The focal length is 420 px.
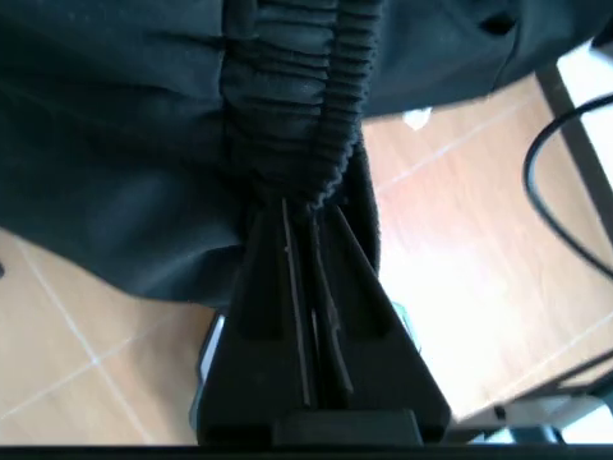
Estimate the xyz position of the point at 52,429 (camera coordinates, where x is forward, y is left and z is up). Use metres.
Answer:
(1.083, 0.706, -0.558)

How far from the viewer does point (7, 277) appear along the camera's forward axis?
106.2 cm

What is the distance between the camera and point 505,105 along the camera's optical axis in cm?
144.7

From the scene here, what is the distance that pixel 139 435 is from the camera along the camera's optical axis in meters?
1.144

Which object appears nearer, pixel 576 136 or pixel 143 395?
pixel 143 395

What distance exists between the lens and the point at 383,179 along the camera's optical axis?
4.393 ft

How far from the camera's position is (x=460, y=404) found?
4.576 ft

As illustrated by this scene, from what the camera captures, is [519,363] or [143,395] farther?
[519,363]

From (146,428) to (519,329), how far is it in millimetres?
1229

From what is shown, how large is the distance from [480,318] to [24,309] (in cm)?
139.0

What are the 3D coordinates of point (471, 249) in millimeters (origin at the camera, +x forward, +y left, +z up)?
(1409, -534, -65)

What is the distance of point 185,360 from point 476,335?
0.936 m

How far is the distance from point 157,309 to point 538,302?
124.4 cm

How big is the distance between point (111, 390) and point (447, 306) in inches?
41.67

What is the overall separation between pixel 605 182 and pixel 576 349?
0.574 metres

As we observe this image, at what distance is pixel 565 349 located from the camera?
58.85 inches

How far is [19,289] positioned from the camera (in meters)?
1.070

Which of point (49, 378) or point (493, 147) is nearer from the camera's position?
point (49, 378)

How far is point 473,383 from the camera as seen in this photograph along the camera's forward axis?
1.408 meters

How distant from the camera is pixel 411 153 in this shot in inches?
53.67

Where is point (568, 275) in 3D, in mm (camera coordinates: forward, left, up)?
(1500, -891, -155)
